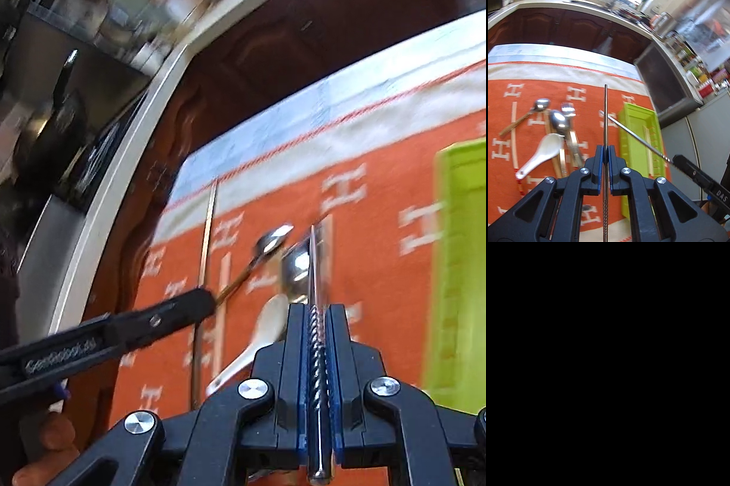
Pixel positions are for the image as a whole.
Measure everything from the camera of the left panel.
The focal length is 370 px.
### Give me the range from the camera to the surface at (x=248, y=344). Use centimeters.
35.8 centimeters.

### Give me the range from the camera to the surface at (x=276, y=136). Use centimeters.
51.8 centimeters.

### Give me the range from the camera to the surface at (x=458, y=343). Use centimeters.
20.3 centimeters.

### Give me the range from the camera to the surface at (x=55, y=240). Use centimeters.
63.2 centimeters.

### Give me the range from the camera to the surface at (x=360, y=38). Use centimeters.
81.5 centimeters.

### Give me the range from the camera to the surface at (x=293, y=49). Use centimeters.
88.9 centimeters.

